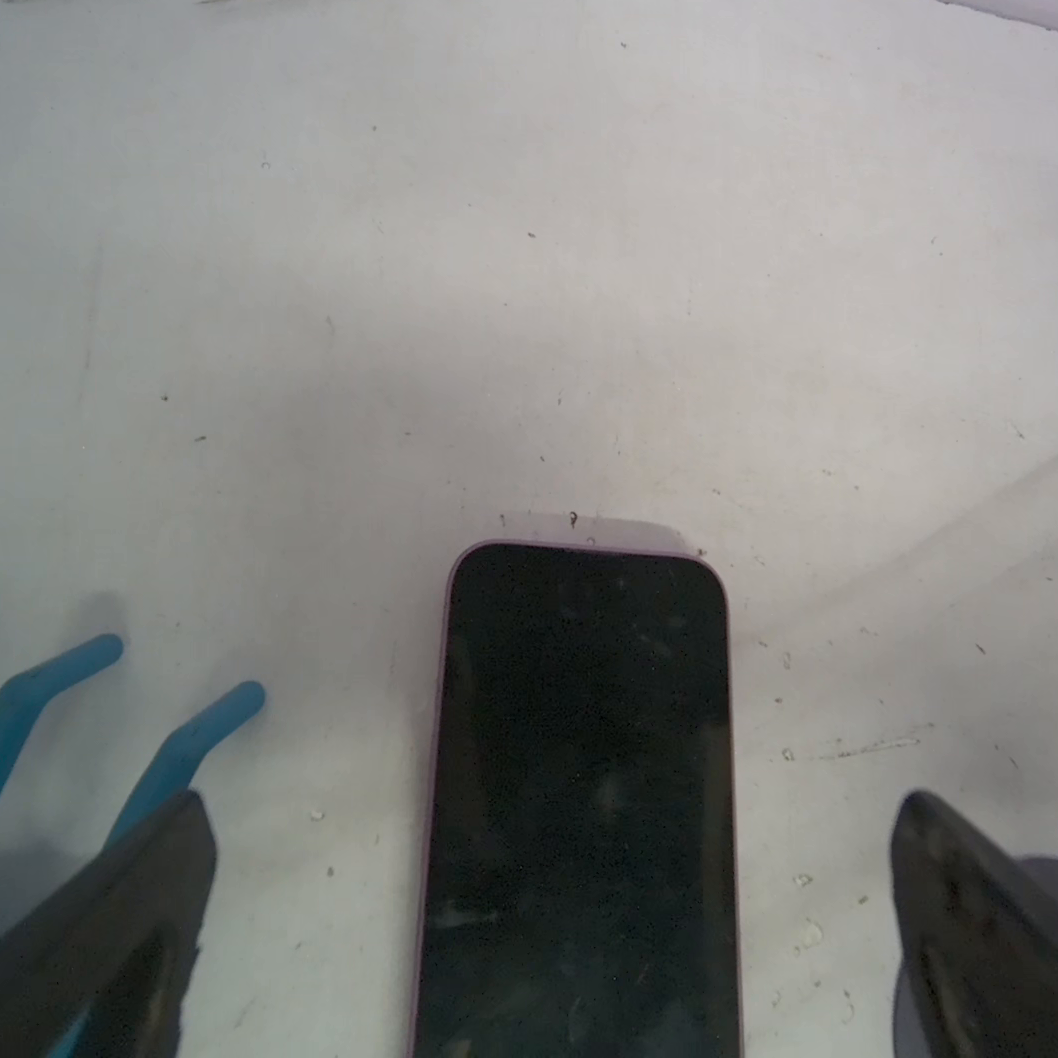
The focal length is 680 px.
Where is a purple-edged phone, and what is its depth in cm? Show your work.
Location: (578, 901)
Opposite edges: (433, 800), (732, 800)
Span in the image = 732 - 433 = 299 px
Real span: about 6.9 cm
Distance = focal length * real span / span in the image = 680 * 6.9 / 299 = 15.7 cm
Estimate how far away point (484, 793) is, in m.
0.150
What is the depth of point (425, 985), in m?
0.138
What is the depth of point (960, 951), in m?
0.081
